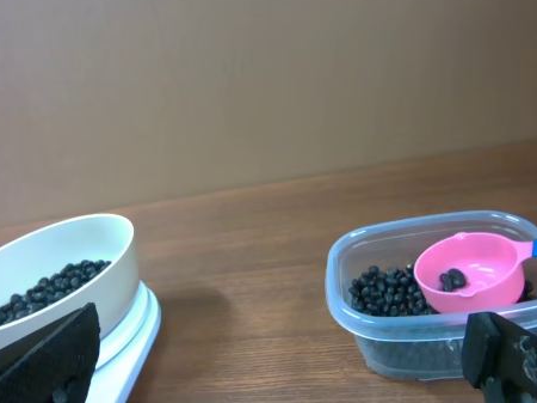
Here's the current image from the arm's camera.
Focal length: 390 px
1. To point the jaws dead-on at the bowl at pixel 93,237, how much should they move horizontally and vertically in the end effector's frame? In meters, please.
The sideways and vertical offset from the gripper's axis to the bowl at pixel 93,237 is 0.208 m left and 0.148 m down.
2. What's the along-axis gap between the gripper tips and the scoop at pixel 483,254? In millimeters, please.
184 mm more.
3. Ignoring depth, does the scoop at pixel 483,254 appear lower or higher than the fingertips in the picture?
The scoop at pixel 483,254 is higher in the picture.
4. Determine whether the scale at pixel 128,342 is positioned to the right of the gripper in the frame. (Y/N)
N
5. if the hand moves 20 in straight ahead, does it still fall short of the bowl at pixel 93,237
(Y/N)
N
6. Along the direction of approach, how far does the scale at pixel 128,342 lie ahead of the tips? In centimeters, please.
Approximately 17.3 cm.
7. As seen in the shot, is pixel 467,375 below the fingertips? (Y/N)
Y.
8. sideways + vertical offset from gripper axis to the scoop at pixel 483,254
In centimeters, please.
The gripper should go 15.4 cm right and 10.3 cm down.
